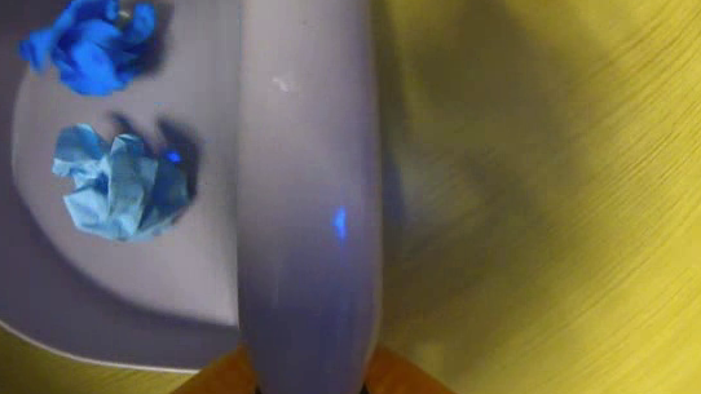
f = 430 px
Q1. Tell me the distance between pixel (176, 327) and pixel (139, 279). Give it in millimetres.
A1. It comes to 31 millimetres.

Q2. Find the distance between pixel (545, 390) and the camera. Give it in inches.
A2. That's 6.1 inches.

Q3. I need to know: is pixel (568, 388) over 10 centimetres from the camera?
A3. yep

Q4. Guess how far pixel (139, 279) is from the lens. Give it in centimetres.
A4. Estimated at 16.8 centimetres.

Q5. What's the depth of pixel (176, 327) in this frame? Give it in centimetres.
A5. 16.2 centimetres, roughly.

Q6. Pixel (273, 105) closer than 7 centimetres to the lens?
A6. nope

